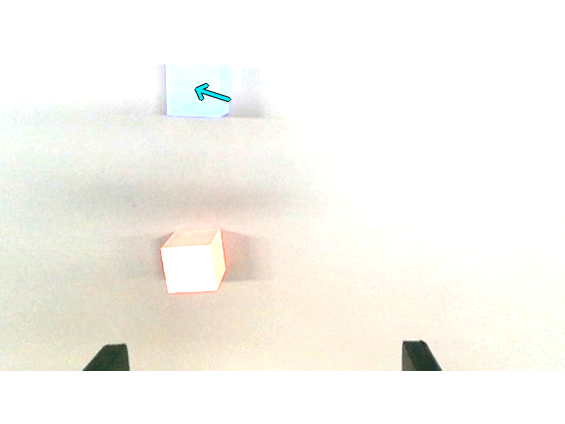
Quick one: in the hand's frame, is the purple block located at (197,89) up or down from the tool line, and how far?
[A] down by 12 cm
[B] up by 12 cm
[B] up by 12 cm
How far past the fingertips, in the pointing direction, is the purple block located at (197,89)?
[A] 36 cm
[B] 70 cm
[A] 36 cm
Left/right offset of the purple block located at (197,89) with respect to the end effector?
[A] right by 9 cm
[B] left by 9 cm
[B] left by 9 cm
